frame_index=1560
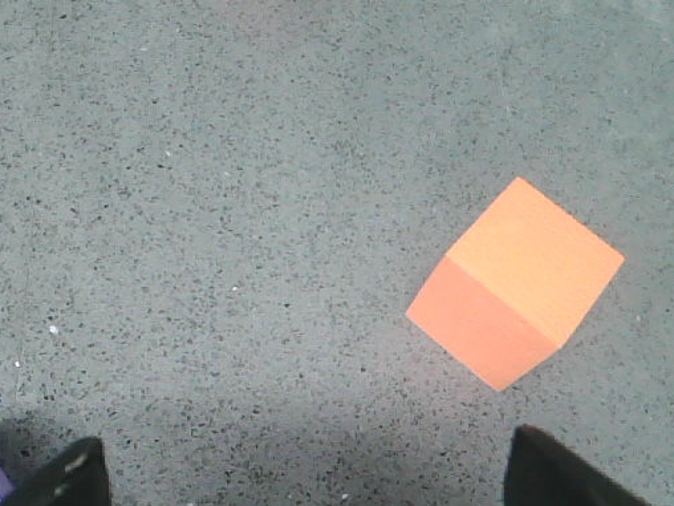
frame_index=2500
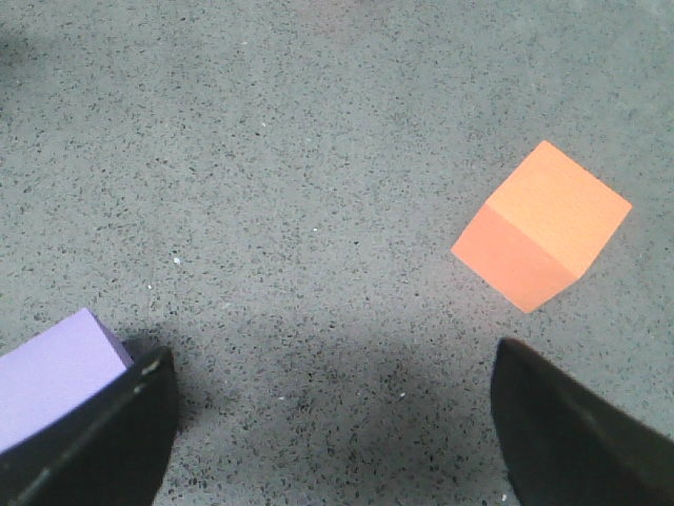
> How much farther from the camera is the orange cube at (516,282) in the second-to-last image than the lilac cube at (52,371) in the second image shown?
2.4 inches
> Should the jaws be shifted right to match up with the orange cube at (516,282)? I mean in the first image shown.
Yes
